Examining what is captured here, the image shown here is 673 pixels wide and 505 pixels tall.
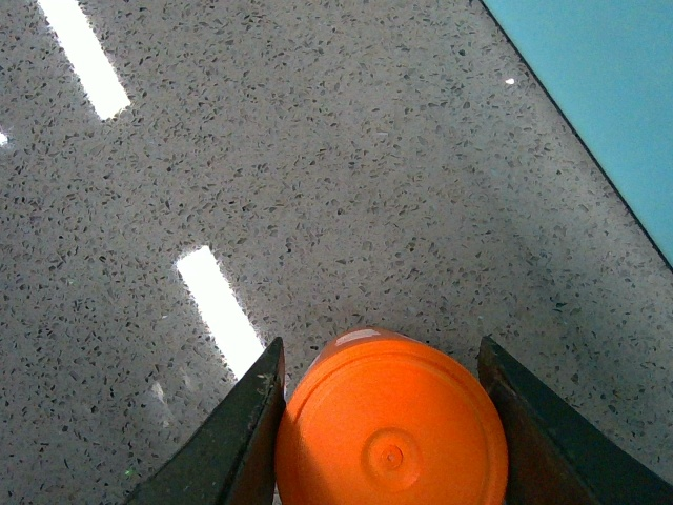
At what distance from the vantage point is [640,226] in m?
0.165

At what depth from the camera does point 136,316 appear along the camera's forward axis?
0.168 meters

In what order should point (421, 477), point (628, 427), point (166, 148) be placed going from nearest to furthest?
point (421, 477)
point (628, 427)
point (166, 148)

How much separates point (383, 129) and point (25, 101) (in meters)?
0.160

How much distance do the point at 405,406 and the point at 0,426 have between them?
0.565 ft

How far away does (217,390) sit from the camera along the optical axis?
0.530 feet

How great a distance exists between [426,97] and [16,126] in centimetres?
18.1

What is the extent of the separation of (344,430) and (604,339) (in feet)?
0.424

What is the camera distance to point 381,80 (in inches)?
7.10

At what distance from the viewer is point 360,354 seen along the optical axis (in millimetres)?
82

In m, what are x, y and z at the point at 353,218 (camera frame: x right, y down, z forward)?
(0.007, -0.016, 0.171)

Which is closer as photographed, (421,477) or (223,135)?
(421,477)

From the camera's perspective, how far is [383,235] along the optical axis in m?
0.169

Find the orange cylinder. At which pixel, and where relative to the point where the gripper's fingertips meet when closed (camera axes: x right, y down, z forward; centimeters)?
[392, 431], offset (0.2, 1.0, -2.3)

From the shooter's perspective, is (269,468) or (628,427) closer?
(269,468)

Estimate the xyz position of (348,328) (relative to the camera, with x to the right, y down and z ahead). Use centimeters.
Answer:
(0.4, 2.8, 16.4)

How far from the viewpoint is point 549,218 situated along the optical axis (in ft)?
0.549

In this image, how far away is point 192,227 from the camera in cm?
17.3
